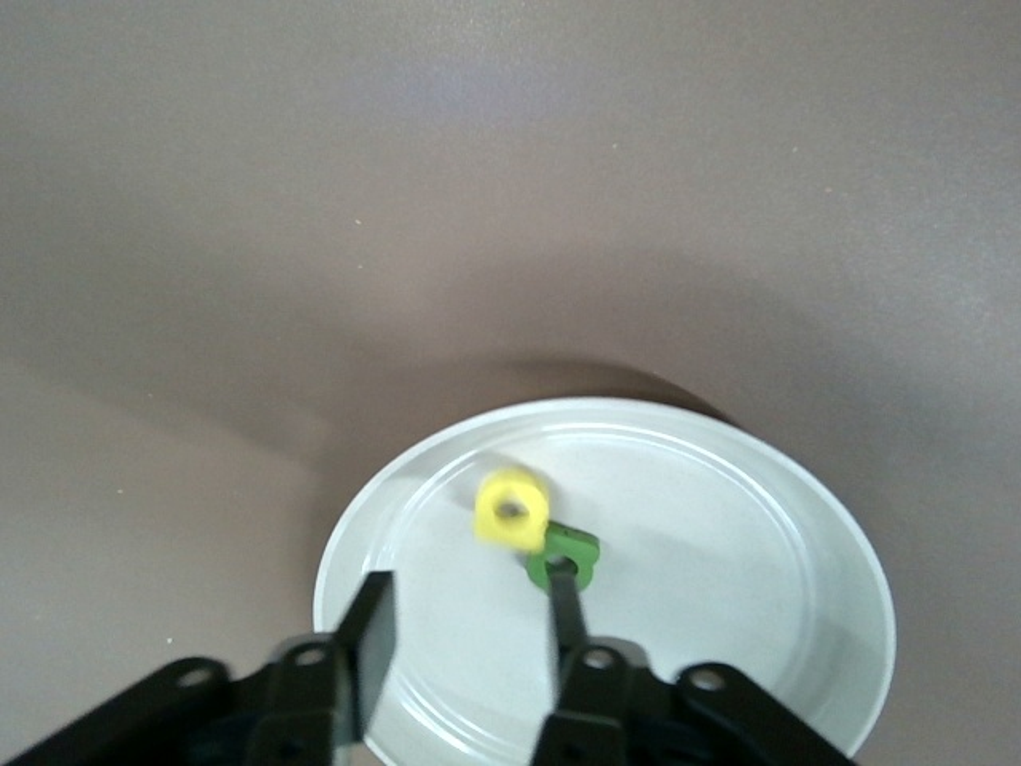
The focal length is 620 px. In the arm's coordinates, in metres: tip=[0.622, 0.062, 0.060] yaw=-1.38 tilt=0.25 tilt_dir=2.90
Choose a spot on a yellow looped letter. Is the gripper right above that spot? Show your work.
Yellow looped letter: at (512, 511)
Spot straight below the gripper: (495, 516)
Error right in the image ≈ 0.005 m
Error up in the image ≈ -0.001 m
Image right, in the arm's axes = (cos(yaw), sin(yaw)) = (cos(-1.38), sin(-1.38)) = (0.190, -0.982)
Image up, in the arm's axes = (-sin(yaw), cos(yaw)) = (0.982, 0.190)
Move = error right × image right + error up × image up = 0.005 × (0.190, -0.982) + (-0.001) × (0.982, 0.190) = (0.000, -0.005) m
Goal = tip + move = (0.622, 0.062) + (0.000, -0.005) = (0.622, 0.057) m
Distance to move = √(0.000² + (-0.005)²) = 0.005 m
Lined up (within 0.02 m)? 0.005 < 0.02, so yes
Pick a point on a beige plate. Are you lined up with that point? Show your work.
Beige plate: at (752, 557)
Spot straight below the gripper: (495, 516)
Error right in the image ≈ 0.088 m
Error up in the image ≈ -0.017 m
Image right, in the arm's axes = (cos(yaw), sin(yaw)) = (cos(-1.38), sin(-1.38)) = (0.190, -0.982)
Image up, in the arm's axes = (-sin(yaw), cos(yaw)) = (0.982, 0.190)
Move = error right × image right + error up × image up = 0.088 × (0.190, -0.982) + (-0.017) × (0.982, 0.190) = (0.000, -0.090) m
Goal = tip + move = (0.622, 0.062) + (0.000, -0.090) = (0.622, -0.028) m
Distance to move = √(0.000² + (-0.090)²) = 0.090 m
Lined up (within 0.02 m)? 0.090 ≥ 0.02, so no
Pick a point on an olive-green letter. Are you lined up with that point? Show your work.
Olive-green letter: at (568, 554)
Spot straight below the gripper: (495, 516)
Error right in the image ≈ 0.025 m
Error up in the image ≈ -0.017 m
Image right, in the arm's axes = (cos(yaw), sin(yaw)) = (cos(-1.38), sin(-1.38)) = (0.190, -0.982)
Image up, in the arm's axes = (-sin(yaw), cos(yaw)) = (0.982, 0.190)
Move = error right × image right + error up × image up = 0.025 × (0.190, -0.982) + (-0.017) × (0.982, 0.190) = (-0.012, -0.028) m
Goal = tip + move = (0.622, 0.062) + (-0.012, -0.028) = (0.610, 0.034) m
Distance to move = √((-0.012)² + (-0.028)²) = 0.030 m
Lined up (within 0.02 m)? 0.030 ≥ 0.02, so no
